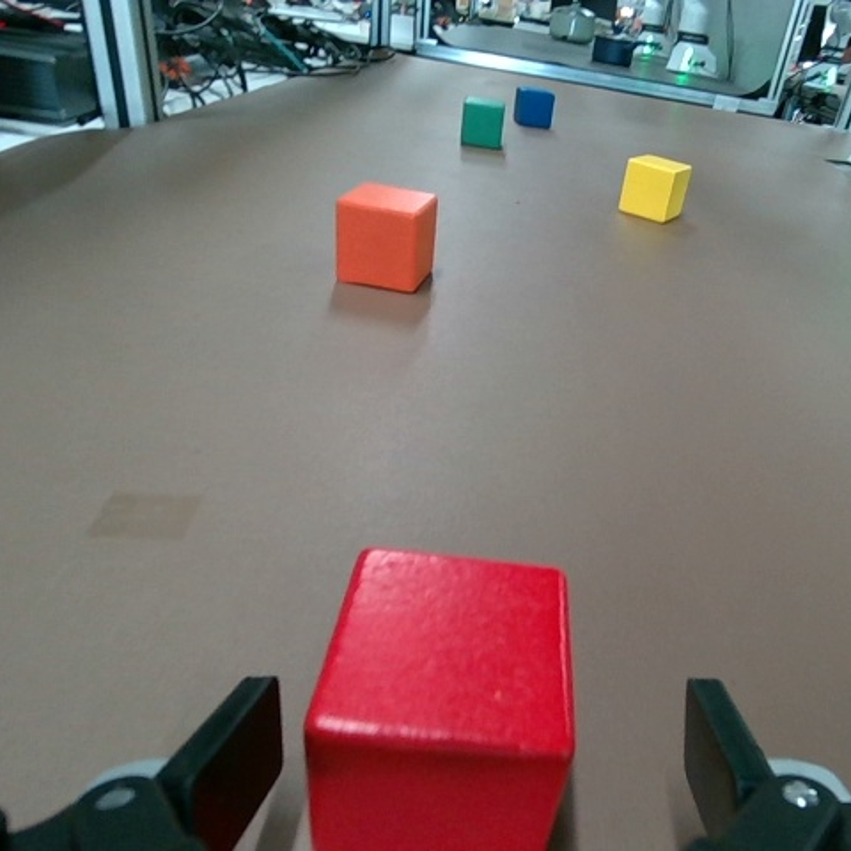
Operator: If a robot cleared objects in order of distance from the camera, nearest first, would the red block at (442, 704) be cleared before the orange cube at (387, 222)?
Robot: Yes
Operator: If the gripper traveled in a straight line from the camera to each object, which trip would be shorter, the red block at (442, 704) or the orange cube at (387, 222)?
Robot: The red block
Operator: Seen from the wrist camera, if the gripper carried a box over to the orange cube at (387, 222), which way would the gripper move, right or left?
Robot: Left
